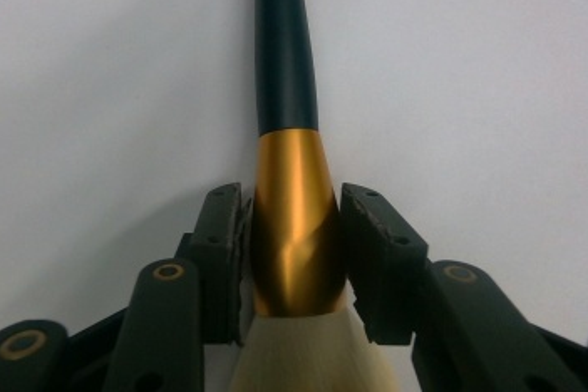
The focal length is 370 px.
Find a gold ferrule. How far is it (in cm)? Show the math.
Location: (295, 240)
Edge pixels: (298, 129), (298, 315)
Span in the image = 315 − 129 = 186 px
Physical span ≈ 4.2 cm
Depth = focal length × physical span / span in the image = 370 × 4.2 / 186 = 8.4 cm
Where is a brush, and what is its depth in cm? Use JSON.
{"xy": [307, 352], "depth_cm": 7.1}
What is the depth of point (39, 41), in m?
0.11
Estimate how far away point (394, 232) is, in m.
0.07
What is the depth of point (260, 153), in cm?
9.0
